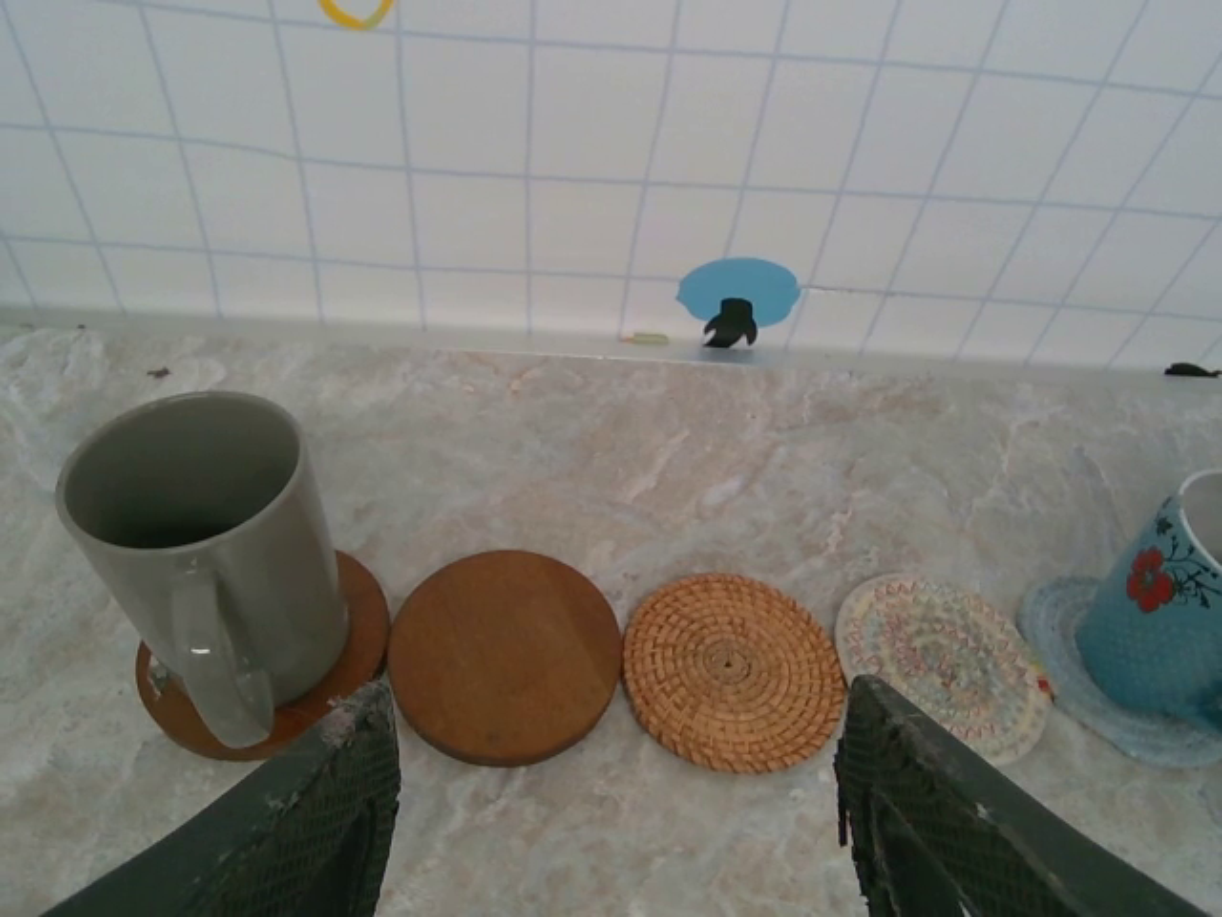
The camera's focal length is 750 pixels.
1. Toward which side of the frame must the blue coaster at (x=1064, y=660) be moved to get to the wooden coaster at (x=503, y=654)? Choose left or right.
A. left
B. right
A. left
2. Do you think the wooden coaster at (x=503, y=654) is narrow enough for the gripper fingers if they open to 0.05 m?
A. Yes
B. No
B. No
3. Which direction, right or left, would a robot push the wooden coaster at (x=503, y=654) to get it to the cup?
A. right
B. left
A. right
